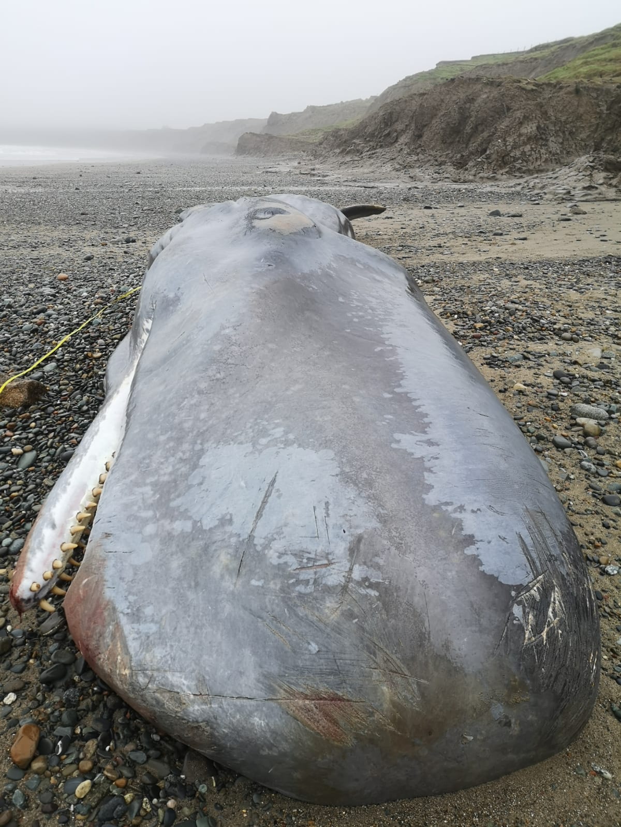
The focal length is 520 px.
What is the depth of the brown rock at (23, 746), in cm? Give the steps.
Edges: (35, 724), (16, 766)
Actual size ~ 12.9 cm
Apparent size = sqrt((35 - 16)**2 + (766 - 724)**2) = 46 px
Depth = focal length * actual size / apparent size = 520 * 12.9 / 46 = 145.8 cm
